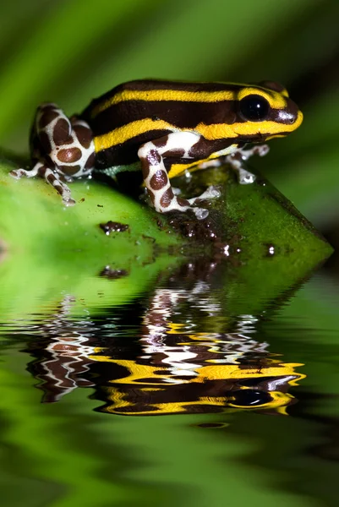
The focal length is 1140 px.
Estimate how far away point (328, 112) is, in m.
0.094
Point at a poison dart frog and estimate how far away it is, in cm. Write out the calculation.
Location: (160, 135)
Edges: (10, 173), (302, 115)
Span in pixels = sqrt((302 - 10)**2 + (173 - 115)**2) = 298 px
True span ~ 2.4 cm
Distance = focal length * true span / span in pixels = 1140 * 2.4 / 298 = 9.2 cm
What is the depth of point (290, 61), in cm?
10.2
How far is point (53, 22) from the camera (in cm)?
10.0
